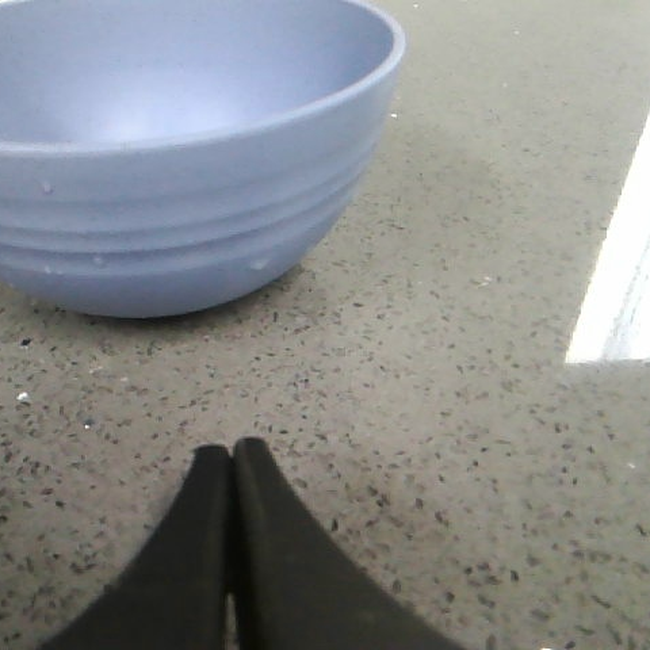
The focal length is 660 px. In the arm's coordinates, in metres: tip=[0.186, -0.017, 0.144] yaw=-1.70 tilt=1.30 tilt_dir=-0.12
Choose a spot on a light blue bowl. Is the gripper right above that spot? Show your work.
Light blue bowl: at (136, 150)
Where the gripper would land: (246, 589)
Error right in the image ≈ -0.016 m
Error up in the image ≈ 0.046 m
Image right, in the arm's axes = (cos(yaw), sin(yaw)) = (cos(-1.70), sin(-1.70)) = (-0.129, -0.992)
Image up, in the arm's axes = (-sin(yaw), cos(yaw)) = (0.992, -0.129)
Move = error right * image right + error up * image up = -0.016 * (-0.129, -0.992) + 0.046 * (0.992, -0.129) = (0.048, 0.010) m
New position = tip + move = (0.186, -0.017) + (0.048, 0.010) = (0.234, -0.007) m
Length of the move = sqrt(0.048^2 + 0.010^2) = 0.049 m
Lined up (within 0.02 m)? 0.049 >= 0.02, so no
